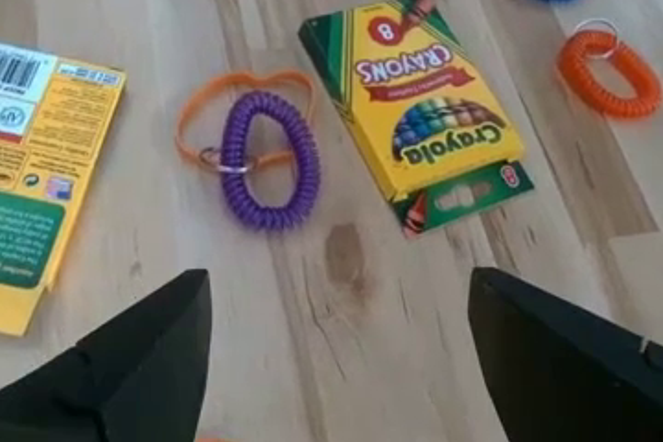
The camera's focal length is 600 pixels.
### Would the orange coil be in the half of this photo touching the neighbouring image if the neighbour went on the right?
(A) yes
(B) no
(A) yes

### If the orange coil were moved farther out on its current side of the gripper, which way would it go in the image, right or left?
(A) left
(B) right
(B) right

